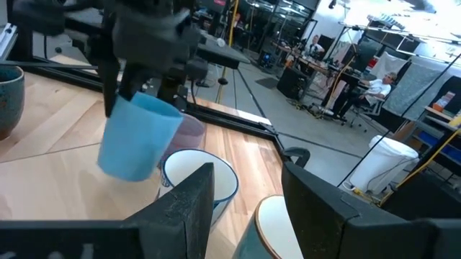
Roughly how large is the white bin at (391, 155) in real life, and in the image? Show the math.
Physical size: about 66.7 cm
Opposite edges: (360, 189), (404, 144)
Size in pixels = sqrt((404 - 360)^2 + (189 - 144)^2) = 63 px
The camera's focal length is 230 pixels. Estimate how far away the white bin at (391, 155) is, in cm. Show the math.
Distance from the camera = focal length * physical size / size in pixels = 230 * 66.7 / 63 = 243.5 cm
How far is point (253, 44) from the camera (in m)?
5.44
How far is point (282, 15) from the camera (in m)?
5.18
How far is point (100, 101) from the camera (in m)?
0.61
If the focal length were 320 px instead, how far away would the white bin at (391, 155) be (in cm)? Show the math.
Distance from the camera = focal length * physical size / size in pixels = 320 * 66.7 / 63 = 338.8 cm
